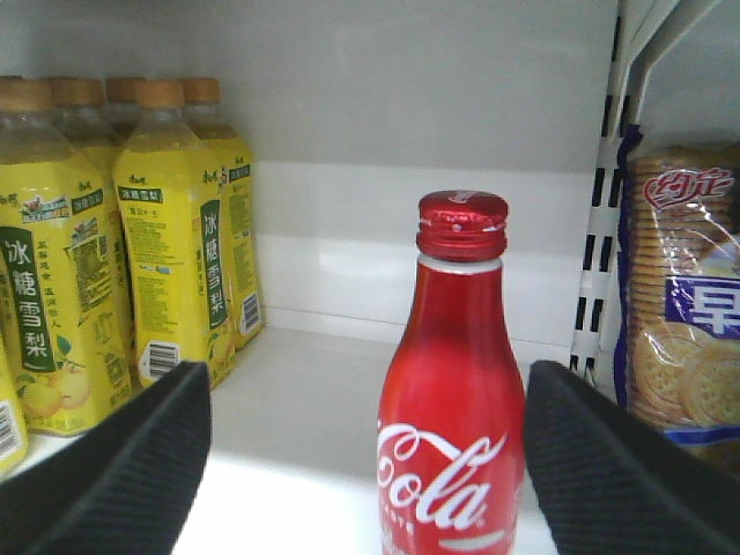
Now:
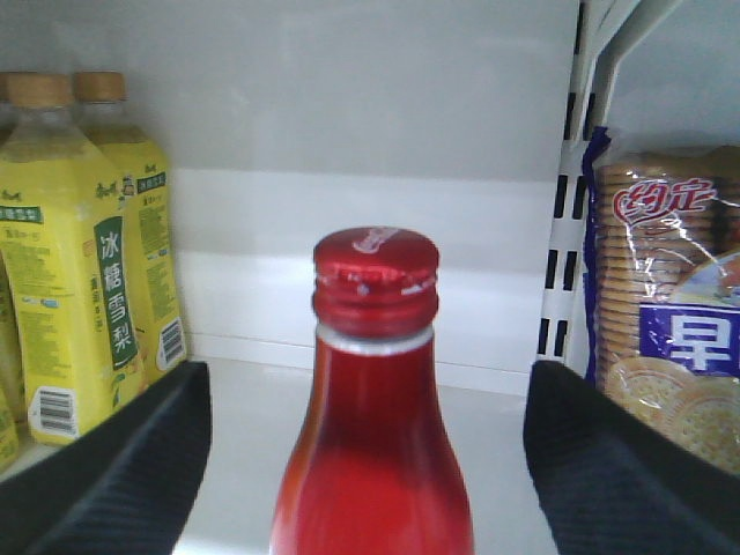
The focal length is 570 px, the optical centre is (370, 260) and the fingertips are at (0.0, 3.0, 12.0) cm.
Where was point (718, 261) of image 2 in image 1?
[735, 239]
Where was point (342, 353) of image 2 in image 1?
[438, 272]
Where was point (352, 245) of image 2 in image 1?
[448, 199]
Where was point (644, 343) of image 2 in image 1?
[669, 311]
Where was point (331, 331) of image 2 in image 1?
[430, 258]
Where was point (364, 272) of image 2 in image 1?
[458, 215]
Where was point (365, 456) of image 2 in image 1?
[454, 346]
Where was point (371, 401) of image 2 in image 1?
[458, 306]
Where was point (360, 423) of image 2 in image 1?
[449, 322]
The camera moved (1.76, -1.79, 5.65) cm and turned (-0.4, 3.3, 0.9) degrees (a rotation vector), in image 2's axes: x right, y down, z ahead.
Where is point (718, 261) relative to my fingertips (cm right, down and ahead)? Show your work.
Match in image 1: (735, 239)
Lens distortion: small
Without the rotation = (735, 239) rotated by (0.4, -3.3, -0.9) degrees = (690, 231)
Shift in y = 231 - 261 = -30 px
Pixels from centre = 231 - 260 = -29 px
Depth = (focal length * move down - pixels from centre * move ahead) / shift = (570 * (-1.79) - (-29) * 5.65) / (-30) = (-1020.3 - (-163.85)) / (-30) = -856.45 / (-30) = 28.5 cm
Right of the camera: about 17.2 cm
Down from the camera: about 0.1 cm
From the fingertips = (right, down, depth) - fingertips = (17.2, 0.1, 28.5) - (0.0, 3.0, 12.0) = (17.2, -2.9, 16.5) cm
If I closed now, would that point be between the fingertips? no
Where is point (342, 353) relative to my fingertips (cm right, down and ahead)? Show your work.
Match in image 1: (438, 272)
Lens distortion: small
Without the rotation = (438, 272) rotated by (0.4, -3.3, -0.9) degrees = (405, 267)
Shift in y = 267 - 353 = -86 px
Pixels from centre = 267 - 260 = 7 px
Depth = (focal length * move down - pixels from centre * move ahead) / shift = (570 * (-1.79) - 7 * 5.65) / (-86) = (-1020.3 - 39.55) / (-86) = -1059.85 / (-86) = 12.3 cm
Right of the camera = (x - centre x) * depth / focal length = (342 - 370) * 12.3 / 570 = -0.6 cm
Down from the camera = (y - centre y) * depth / focal length = (353 - 260) * 12.3 / 570 = 2.0 cm
From the fingertips = (right, down, depth) - fingertips = (-0.6, 2.0, 12.3) - (0.0, 3.0, 12.0) = (-0.6, -1.0, 0.3) cm
If I closed now, would that point be between the fingertips? maybe
